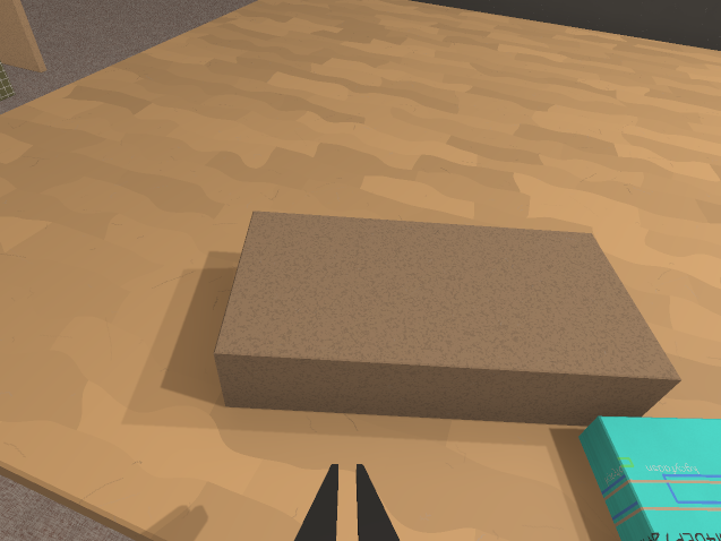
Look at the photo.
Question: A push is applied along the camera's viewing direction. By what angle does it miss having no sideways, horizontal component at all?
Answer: roughly 47°

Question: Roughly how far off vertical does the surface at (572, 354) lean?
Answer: roughly 90°

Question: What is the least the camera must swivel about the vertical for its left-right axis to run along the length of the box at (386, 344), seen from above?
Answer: roughly 1°

